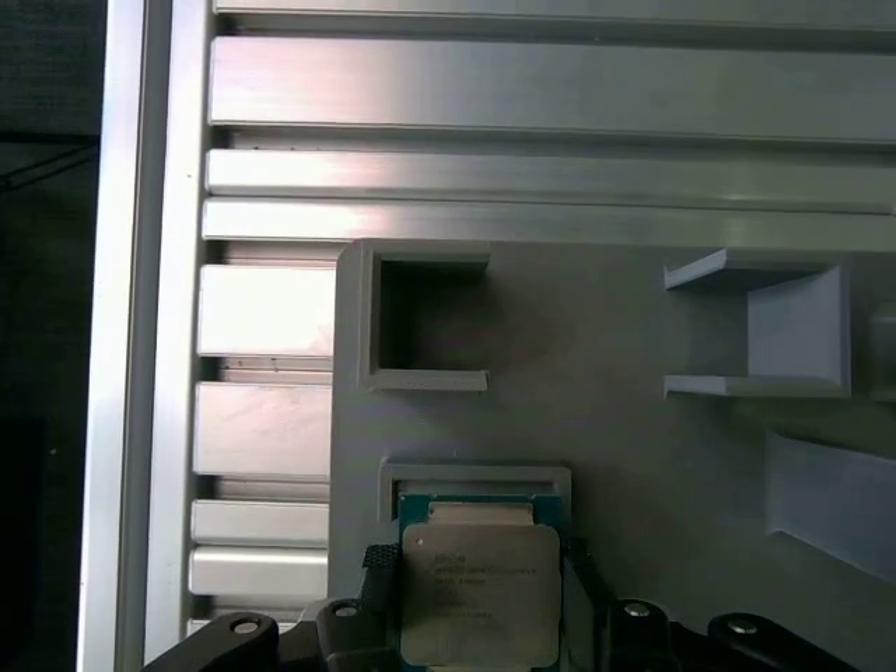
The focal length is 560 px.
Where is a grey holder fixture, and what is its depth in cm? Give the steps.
Location: (788, 304)
Edges: (692, 323), (849, 323)
Span in the image = 849 - 692 = 157 px
Actual span ~ 4.6 cm
Distance from the camera = focal length * actual span / span in the image = 560 * 4.6 / 157 = 16.4 cm
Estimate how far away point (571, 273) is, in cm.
18.1
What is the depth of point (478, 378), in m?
0.142
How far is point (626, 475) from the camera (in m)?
0.179
